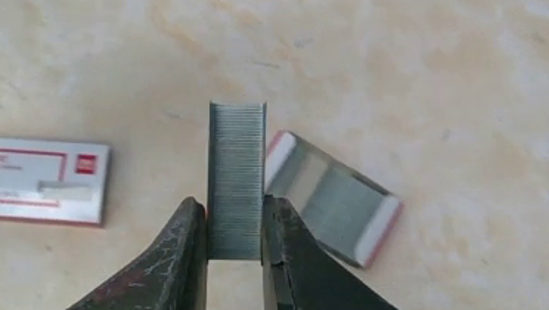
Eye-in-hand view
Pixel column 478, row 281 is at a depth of 32.3 centimetres.
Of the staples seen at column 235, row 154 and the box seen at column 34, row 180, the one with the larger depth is the box.
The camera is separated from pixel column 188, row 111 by 33.3 centimetres.
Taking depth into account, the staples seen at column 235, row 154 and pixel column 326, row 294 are 5.8 centimetres apart.
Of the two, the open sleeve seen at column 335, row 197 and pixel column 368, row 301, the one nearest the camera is pixel column 368, row 301.
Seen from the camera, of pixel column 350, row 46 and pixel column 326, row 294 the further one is pixel column 350, row 46.
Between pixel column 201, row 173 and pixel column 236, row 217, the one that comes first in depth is pixel column 236, row 217.
